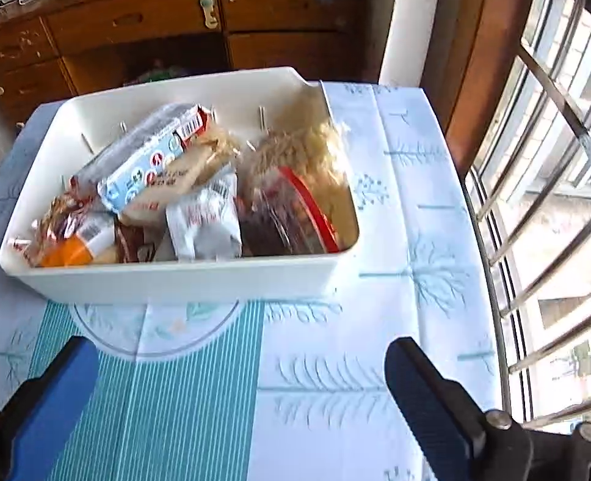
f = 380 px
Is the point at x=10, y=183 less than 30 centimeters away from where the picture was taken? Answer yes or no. no
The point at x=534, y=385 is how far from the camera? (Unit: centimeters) 57.6 centimeters
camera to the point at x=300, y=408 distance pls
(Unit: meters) 0.279 meters
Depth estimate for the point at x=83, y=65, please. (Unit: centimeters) 91.2 centimeters
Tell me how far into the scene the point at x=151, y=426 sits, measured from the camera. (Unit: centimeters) 26.3 centimeters
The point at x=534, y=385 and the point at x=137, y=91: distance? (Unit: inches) 31.9 inches
